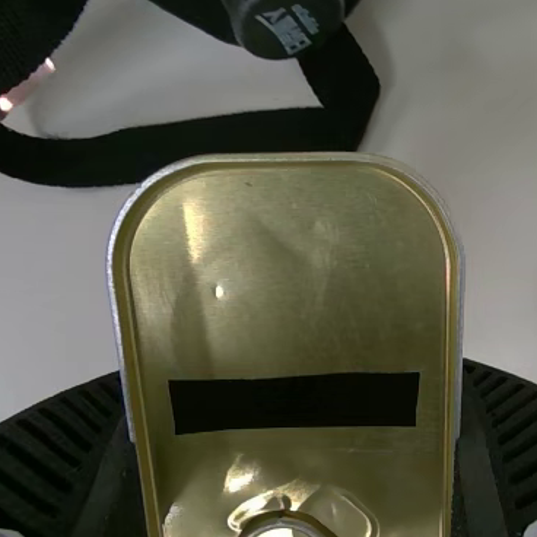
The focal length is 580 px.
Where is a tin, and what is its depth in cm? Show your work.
Position in the image: (285, 288)
Edge pixels: (130, 421), (457, 421)
Size in pixels = 457 - 130 = 327 px
Physical size ~ 5.3 cm
Distance from the camera = focal length * physical size / size in pixels = 580 * 5.3 / 327 = 9.4 cm
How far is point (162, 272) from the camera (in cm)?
8.9
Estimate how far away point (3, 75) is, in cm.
24.4
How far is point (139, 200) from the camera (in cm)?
8.7
